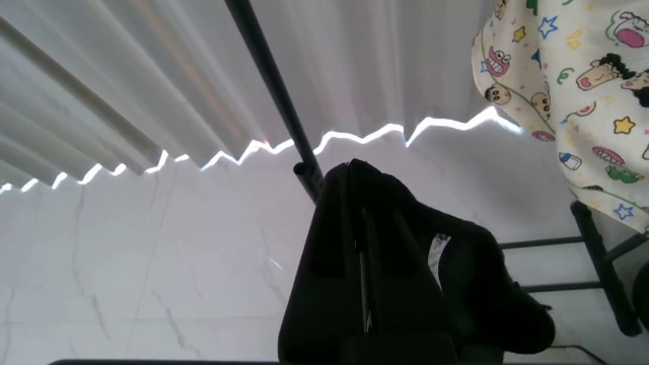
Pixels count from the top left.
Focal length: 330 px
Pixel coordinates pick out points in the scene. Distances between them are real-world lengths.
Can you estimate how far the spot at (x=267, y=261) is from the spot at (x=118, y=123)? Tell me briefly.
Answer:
Best guess: 0.89 m.
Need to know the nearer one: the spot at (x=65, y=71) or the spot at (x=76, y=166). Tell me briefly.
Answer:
The spot at (x=65, y=71) is closer.
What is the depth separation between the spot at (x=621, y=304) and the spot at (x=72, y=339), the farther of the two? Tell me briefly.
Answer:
My estimate is 0.38 m.
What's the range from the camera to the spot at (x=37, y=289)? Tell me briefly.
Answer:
It's 1.46 m away.
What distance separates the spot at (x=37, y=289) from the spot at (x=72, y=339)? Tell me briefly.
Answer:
It comes to 0.35 m.
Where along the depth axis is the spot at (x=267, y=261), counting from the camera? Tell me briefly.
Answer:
1.26 m from the camera.
